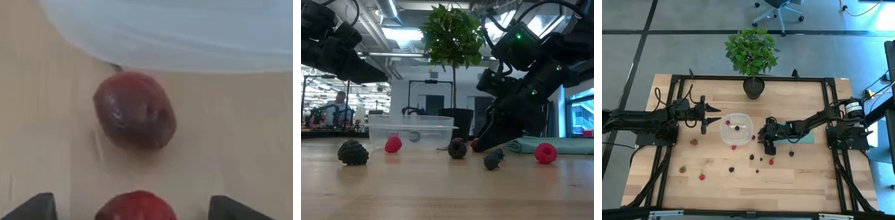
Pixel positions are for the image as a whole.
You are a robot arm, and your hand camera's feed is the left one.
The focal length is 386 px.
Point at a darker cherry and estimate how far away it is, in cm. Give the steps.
Location: (135, 111)
Endpoints: (115, 74), (154, 150)
Size in the image = √((154 − 115)² + (150 − 74)²) = 85 px
True size ≈ 2.5 cm
Distance from the camera = focal length × true size ÷ size in the image = 386 × 2.5 ÷ 85 = 11.4 cm
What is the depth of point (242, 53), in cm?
13.0
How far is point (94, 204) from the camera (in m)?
0.109
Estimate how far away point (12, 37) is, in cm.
13.1
